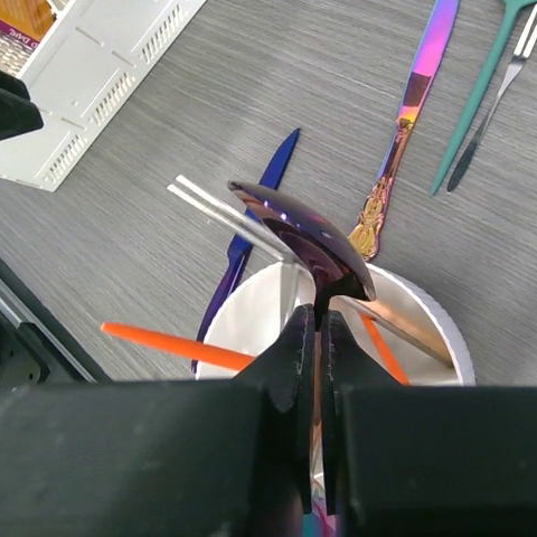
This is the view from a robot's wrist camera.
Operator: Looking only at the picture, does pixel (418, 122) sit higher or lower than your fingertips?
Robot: Higher
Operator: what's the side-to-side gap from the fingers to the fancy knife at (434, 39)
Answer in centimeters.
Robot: Right: 7.8 centimeters
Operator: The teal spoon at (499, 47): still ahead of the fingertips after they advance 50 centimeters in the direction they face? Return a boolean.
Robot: False
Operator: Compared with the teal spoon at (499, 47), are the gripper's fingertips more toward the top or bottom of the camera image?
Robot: Bottom
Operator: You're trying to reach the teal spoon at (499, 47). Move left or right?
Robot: Right
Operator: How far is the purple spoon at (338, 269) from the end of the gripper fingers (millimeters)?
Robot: 28 millimeters
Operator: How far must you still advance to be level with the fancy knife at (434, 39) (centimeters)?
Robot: 24.5 centimeters
